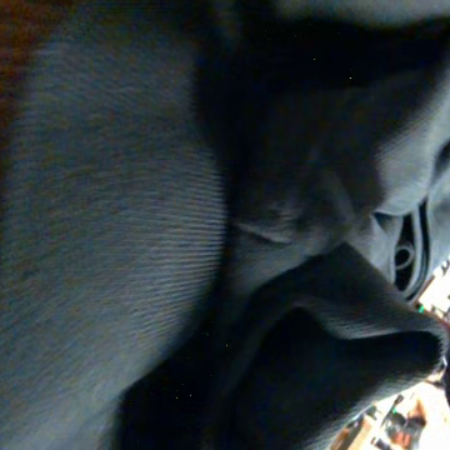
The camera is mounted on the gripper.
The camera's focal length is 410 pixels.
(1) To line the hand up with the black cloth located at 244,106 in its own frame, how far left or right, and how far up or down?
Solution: left by 0.002 meters / up by 0.054 meters
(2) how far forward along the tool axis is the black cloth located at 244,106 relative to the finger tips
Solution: 0.032 meters
